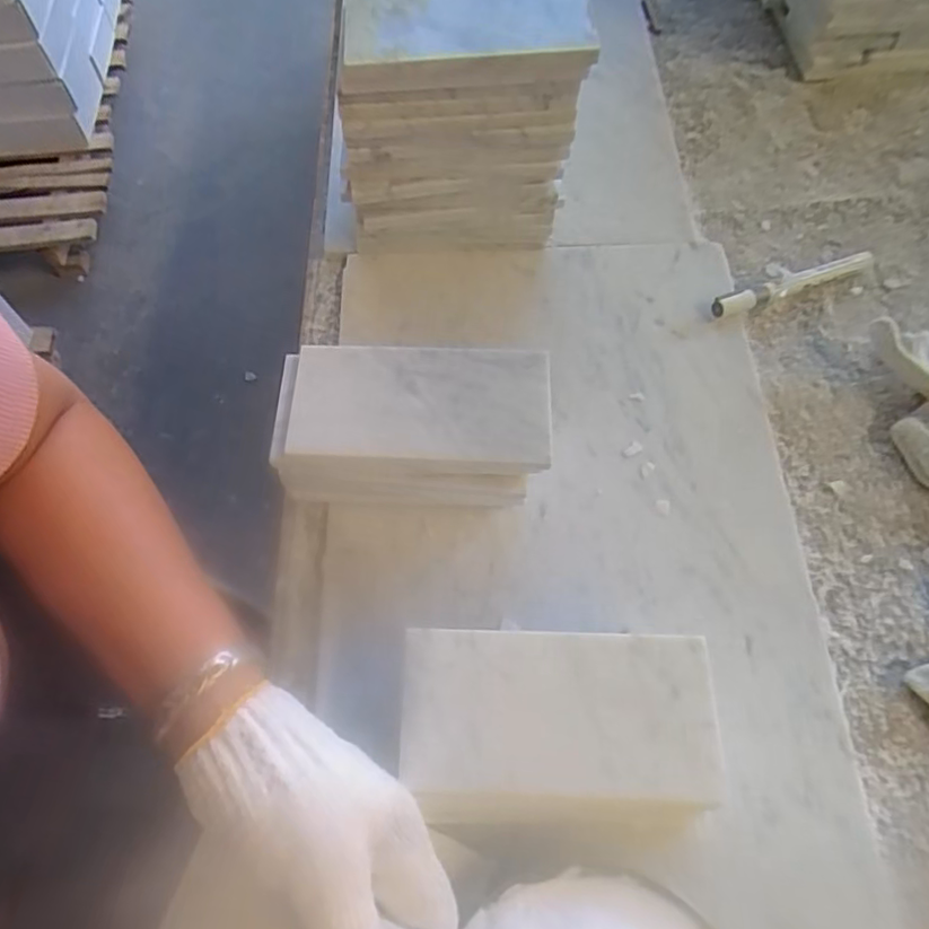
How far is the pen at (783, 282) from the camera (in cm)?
48.6
